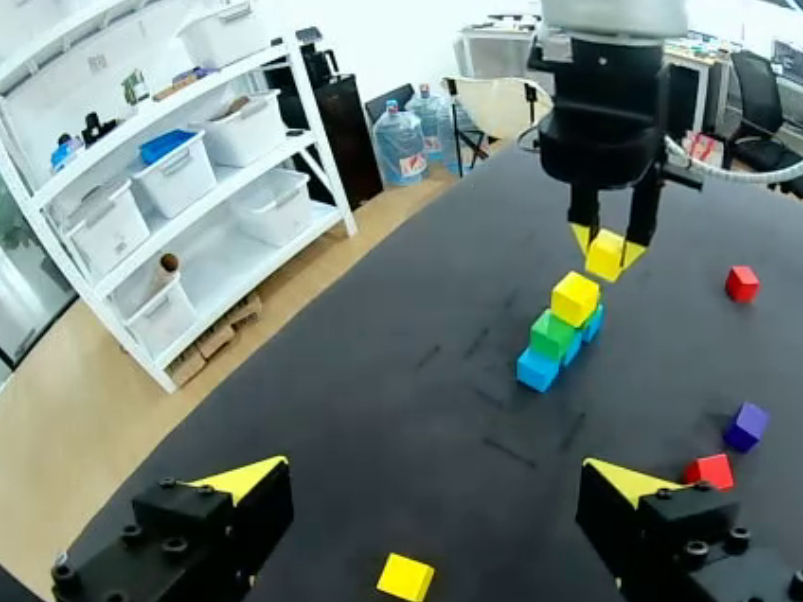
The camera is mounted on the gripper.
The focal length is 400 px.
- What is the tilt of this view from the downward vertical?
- about 47 degrees
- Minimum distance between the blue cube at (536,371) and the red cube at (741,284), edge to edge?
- about 25.8 cm
